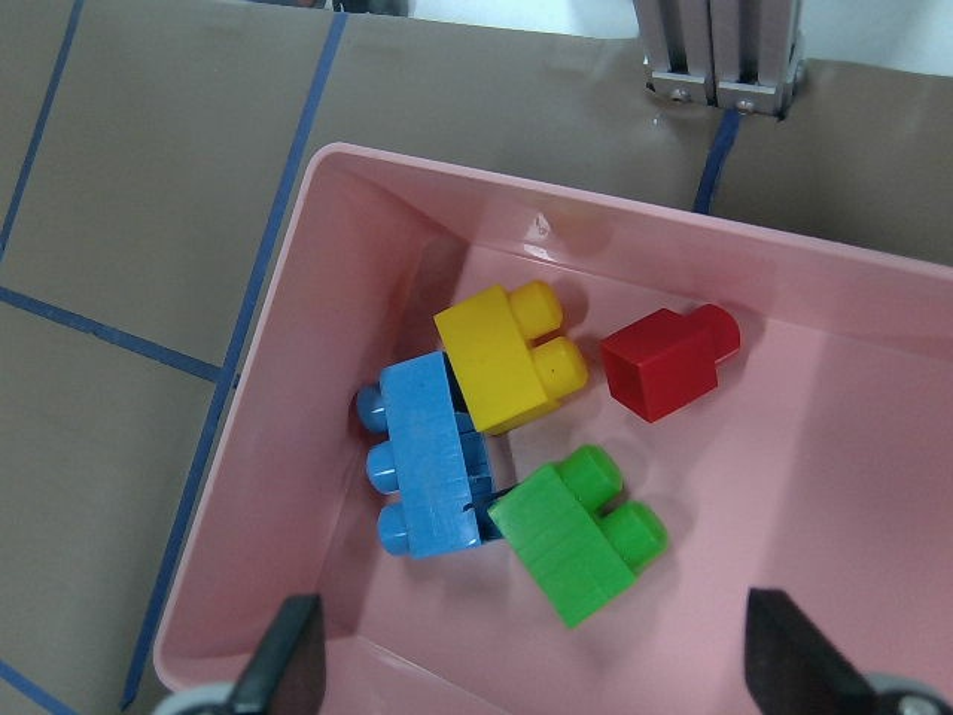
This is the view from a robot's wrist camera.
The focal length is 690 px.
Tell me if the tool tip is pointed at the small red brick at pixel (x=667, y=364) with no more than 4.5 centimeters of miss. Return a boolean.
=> False
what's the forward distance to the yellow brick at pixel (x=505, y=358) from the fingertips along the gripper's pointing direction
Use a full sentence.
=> The along-axis distance from the fingertips to the yellow brick at pixel (x=505, y=358) works out to 17.2 centimeters.
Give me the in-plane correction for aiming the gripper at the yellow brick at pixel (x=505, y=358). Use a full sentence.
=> To line the gripper up with the yellow brick at pixel (x=505, y=358), it should move 0.0 centimeters to the left and 3.9 centimeters up.
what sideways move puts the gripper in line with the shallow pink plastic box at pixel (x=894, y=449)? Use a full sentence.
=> For the fingers to line up with the shallow pink plastic box, the hand should shift 16.5 centimeters to the right.
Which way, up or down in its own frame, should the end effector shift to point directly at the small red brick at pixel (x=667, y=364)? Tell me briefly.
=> Shift up.
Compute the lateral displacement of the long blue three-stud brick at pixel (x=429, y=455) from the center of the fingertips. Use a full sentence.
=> The left/right gap between the gripper fingers and the long blue three-stud brick at pixel (x=429, y=455) measures 3.6 centimeters to the left.
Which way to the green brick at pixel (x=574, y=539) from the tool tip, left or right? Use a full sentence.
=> The lateral correction needed for the green brick at pixel (x=574, y=539) is to the right.
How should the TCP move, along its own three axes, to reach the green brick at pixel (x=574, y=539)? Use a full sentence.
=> It's 2.9 centimeters to the right, 3.8 centimeters down and 14.0 centimeters forward in the gripper's frame.
